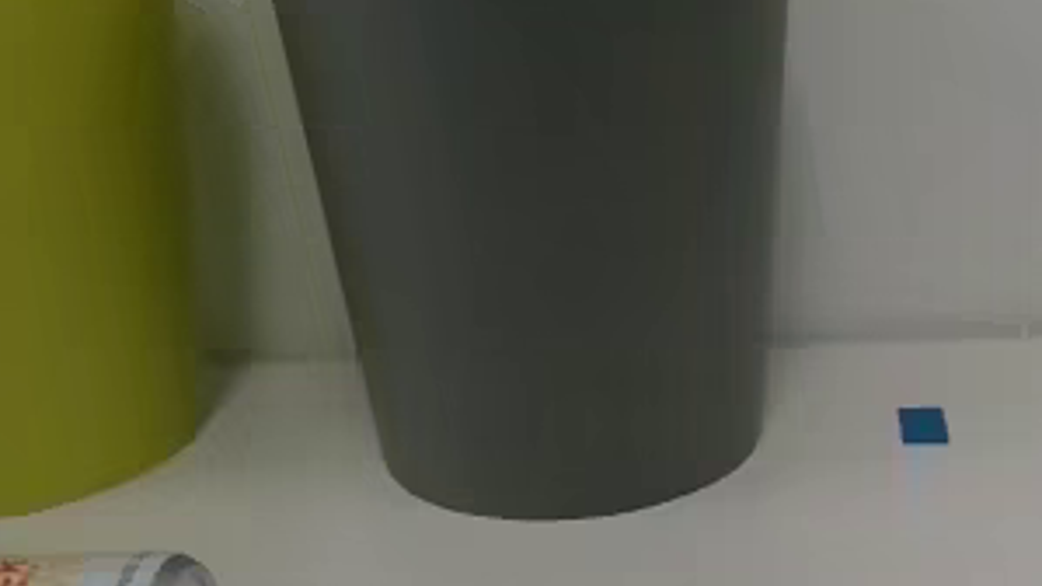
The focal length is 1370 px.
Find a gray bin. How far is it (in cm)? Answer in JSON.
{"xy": [545, 176], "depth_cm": 45.3}
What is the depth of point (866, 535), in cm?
48.0
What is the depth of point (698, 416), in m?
0.512
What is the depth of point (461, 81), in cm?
43.9
